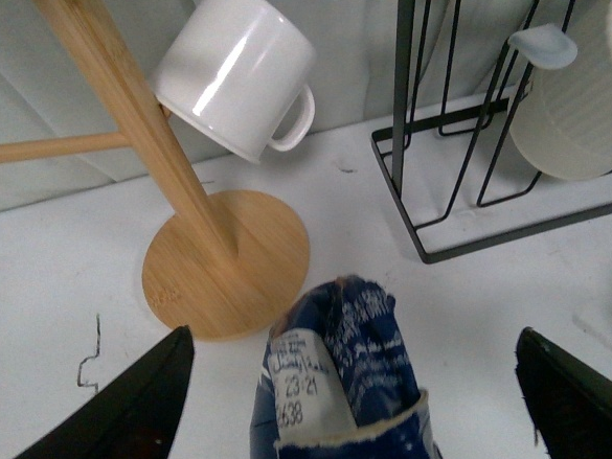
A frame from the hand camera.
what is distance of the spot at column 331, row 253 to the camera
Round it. ~31 cm
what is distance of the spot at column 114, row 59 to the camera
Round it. ~17 cm
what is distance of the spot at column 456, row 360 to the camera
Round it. ~26 cm
